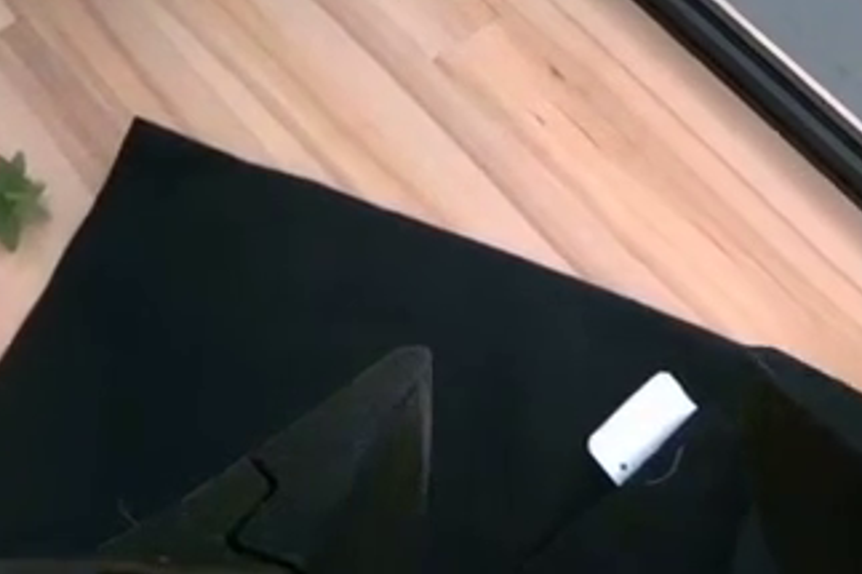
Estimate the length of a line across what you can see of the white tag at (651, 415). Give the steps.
Physical size ~ 4.9 cm
Endpoints: (601, 466), (680, 387)
Size in pixels = sqrt((680 - 601)**2 + (466 - 387)**2) = 112 px
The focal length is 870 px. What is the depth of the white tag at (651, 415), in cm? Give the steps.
Depth = focal length * physical size / size in pixels = 870 * 4.9 / 112 = 38.1 cm
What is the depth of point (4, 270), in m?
0.370
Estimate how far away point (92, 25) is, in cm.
42.5
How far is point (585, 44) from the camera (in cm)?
45.3
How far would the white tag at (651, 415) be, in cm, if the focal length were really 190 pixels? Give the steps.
Depth = focal length * physical size / size in pixels = 190 * 4.9 / 112 = 8.3 cm
